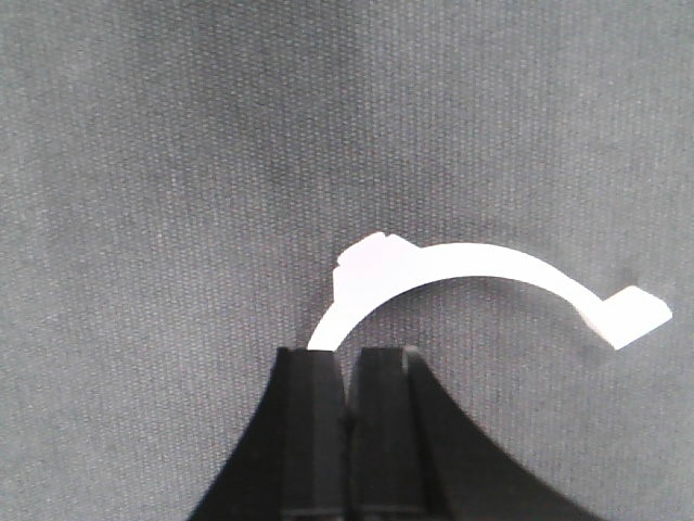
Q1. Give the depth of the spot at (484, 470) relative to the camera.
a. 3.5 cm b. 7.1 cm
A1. b. 7.1 cm

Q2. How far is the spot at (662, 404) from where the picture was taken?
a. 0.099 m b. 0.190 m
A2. b. 0.190 m

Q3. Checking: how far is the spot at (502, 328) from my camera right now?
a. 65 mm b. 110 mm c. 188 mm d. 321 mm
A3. c. 188 mm

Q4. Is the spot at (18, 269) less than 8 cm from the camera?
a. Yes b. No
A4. b. No

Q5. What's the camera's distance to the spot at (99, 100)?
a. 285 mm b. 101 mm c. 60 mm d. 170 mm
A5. d. 170 mm

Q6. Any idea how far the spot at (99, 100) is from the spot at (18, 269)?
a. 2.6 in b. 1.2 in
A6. a. 2.6 in

